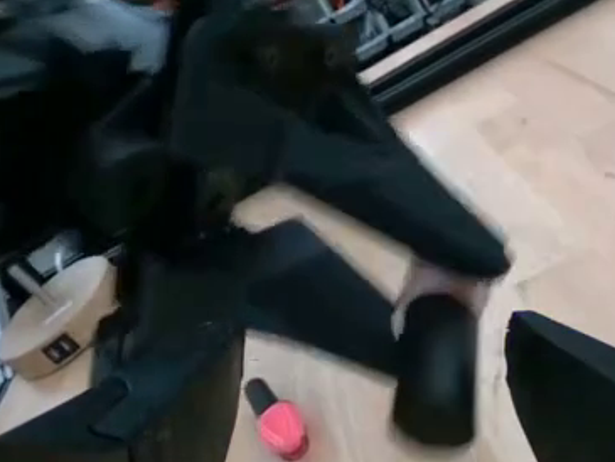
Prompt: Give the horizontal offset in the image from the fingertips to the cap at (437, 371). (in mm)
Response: Right: 11mm.

